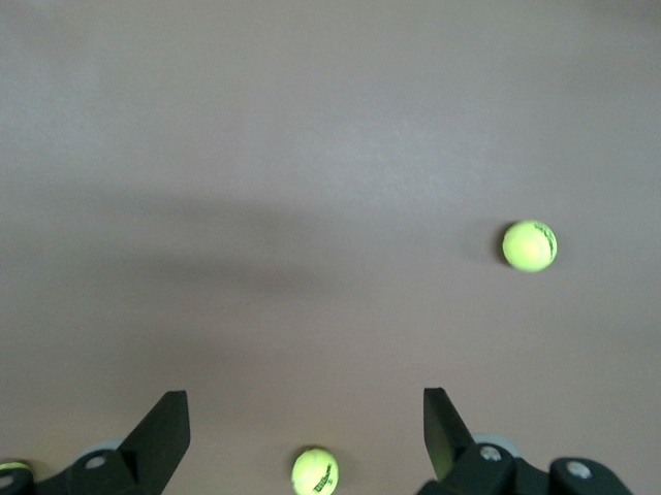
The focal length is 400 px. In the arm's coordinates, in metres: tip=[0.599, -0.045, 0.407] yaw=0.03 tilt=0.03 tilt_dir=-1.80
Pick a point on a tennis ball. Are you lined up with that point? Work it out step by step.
Tennis ball: at (529, 242)
Spot straight below the gripper: (325, 248)
Error right in the picture ≈ 0.267 m
Error up in the picture ≈ 0.010 m
Picture right, in the arm's axes = (cos(yaw), sin(yaw)) = (cos(0.03), sin(0.03)) = (1.000, 0.030)
Picture up, in the arm's axes = (-sin(yaw), cos(yaw)) = (-0.030, 1.000)
Move = error right × picture right + error up × picture up = 0.267 × (1.000, 0.030) + 0.010 × (-0.030, 1.000) = (0.267, 0.018) m
Goal = tip + move = (0.599, -0.045) + (0.267, 0.018) = (0.866, -0.027) m
Distance to move = √(0.267² + 0.018²) = 0.268 m
Lined up (within 0.02 m)? 0.268 ≥ 0.02, so no
